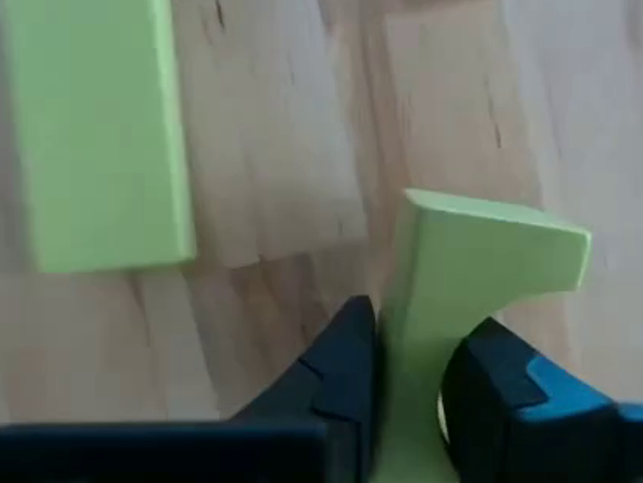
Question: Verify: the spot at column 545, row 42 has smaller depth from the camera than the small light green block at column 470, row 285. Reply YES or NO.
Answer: NO

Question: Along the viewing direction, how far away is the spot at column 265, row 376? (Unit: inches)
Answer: approximately 5 inches

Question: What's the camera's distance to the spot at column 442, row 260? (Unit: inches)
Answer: approximately 3 inches

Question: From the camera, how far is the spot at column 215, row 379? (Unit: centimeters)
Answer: approximately 12 centimeters

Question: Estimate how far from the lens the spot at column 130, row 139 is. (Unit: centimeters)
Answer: approximately 10 centimeters

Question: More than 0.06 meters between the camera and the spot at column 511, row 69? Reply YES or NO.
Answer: YES

